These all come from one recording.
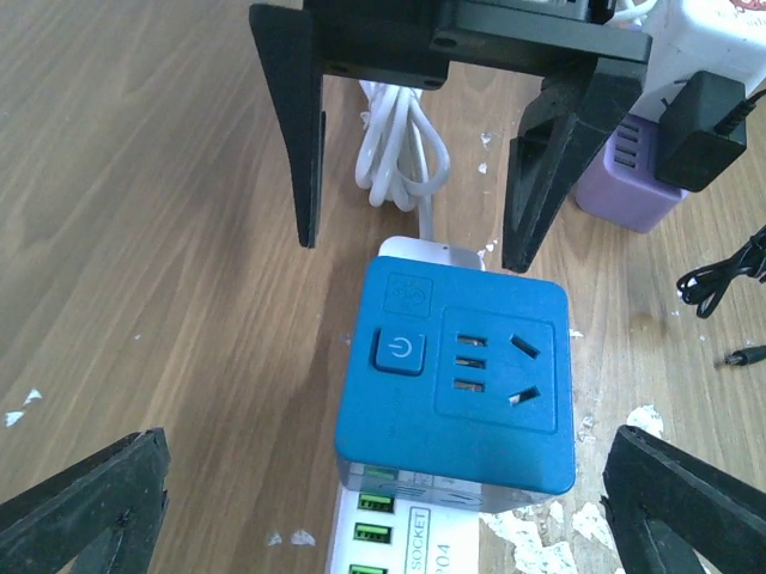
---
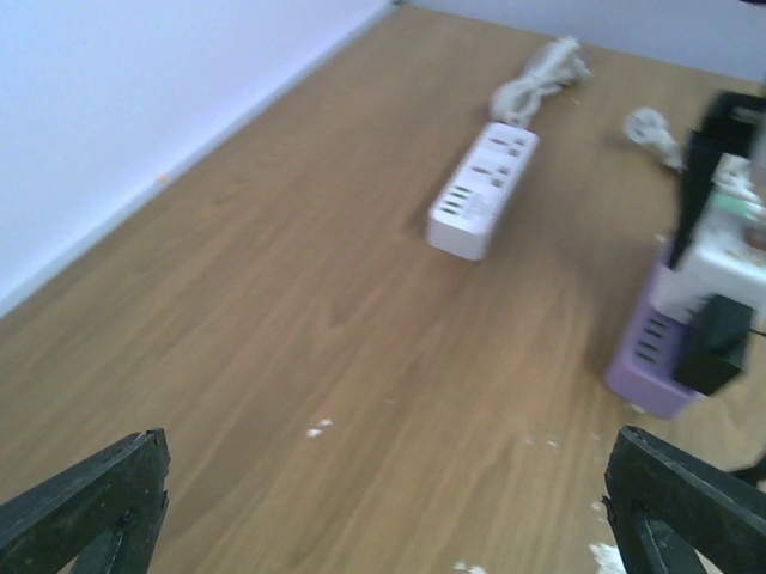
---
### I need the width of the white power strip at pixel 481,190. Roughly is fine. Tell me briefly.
54 mm

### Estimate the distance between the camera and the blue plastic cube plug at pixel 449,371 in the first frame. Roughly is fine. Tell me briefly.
About 121 mm.

